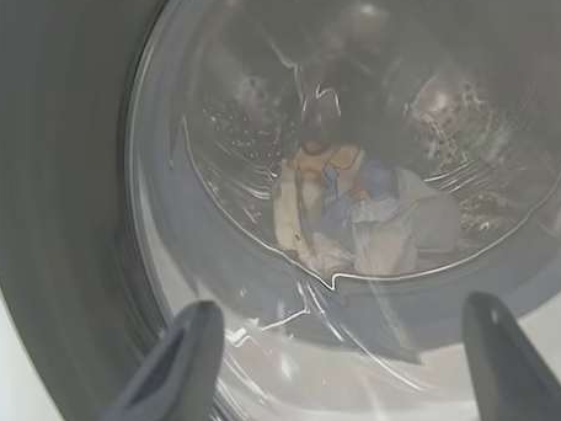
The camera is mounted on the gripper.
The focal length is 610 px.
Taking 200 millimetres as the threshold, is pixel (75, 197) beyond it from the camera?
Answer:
yes
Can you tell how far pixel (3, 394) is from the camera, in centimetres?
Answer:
47.1 centimetres from the camera.
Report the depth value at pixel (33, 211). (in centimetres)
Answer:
Roughly 33.9 centimetres.
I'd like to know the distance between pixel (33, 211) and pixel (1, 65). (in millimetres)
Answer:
Just about 80 millimetres.
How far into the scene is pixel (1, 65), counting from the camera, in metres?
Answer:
0.297 metres from the camera.
